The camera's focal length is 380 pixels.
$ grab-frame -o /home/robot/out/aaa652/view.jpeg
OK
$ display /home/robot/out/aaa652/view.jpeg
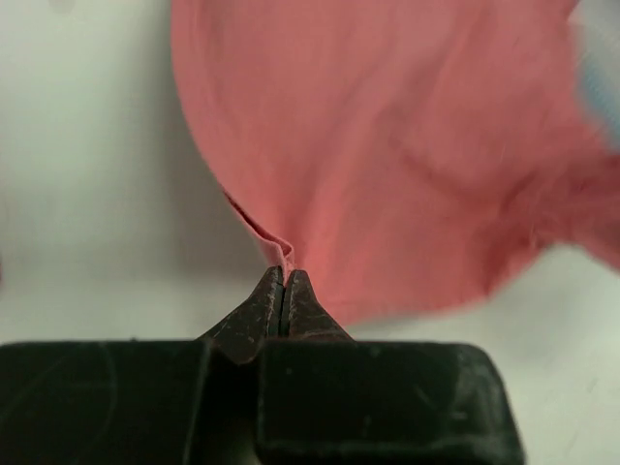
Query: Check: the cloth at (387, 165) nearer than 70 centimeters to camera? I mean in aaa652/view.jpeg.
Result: yes
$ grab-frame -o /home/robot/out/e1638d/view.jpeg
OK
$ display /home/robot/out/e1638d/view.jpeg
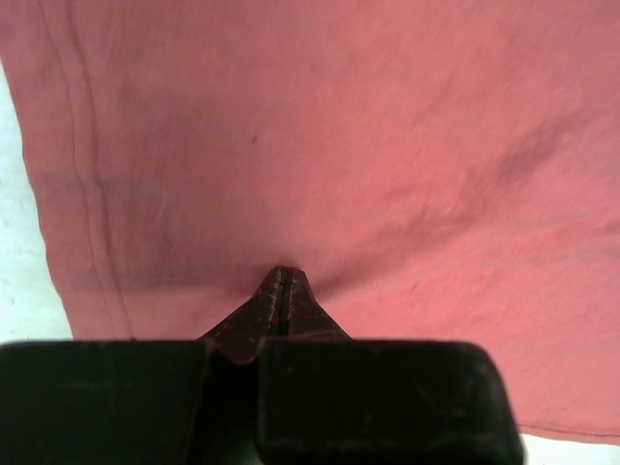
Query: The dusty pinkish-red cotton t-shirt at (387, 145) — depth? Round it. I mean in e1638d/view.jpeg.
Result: 13 centimeters
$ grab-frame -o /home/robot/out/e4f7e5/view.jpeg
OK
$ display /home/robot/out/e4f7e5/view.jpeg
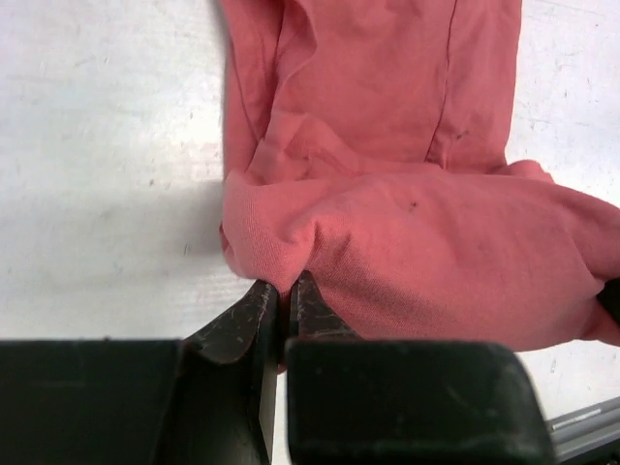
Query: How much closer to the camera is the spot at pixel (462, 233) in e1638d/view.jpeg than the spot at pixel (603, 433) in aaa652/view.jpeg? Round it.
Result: 30 centimeters
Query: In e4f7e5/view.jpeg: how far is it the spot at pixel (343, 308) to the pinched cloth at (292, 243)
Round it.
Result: 4 centimeters
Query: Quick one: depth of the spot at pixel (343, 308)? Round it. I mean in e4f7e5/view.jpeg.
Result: 15 centimeters
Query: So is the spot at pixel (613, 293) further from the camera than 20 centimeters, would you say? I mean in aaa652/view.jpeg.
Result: yes
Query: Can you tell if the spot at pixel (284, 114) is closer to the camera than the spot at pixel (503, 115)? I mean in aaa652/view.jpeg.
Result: yes
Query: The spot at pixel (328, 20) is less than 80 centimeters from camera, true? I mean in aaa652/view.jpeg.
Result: yes
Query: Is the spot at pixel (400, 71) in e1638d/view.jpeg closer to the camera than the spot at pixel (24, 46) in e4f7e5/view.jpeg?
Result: yes
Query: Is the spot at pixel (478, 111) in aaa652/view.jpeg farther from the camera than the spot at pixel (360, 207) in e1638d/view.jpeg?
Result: yes
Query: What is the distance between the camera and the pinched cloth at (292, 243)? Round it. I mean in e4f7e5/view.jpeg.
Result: 14 centimeters
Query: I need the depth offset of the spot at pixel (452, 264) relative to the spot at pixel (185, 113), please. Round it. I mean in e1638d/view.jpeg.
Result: 4 centimeters
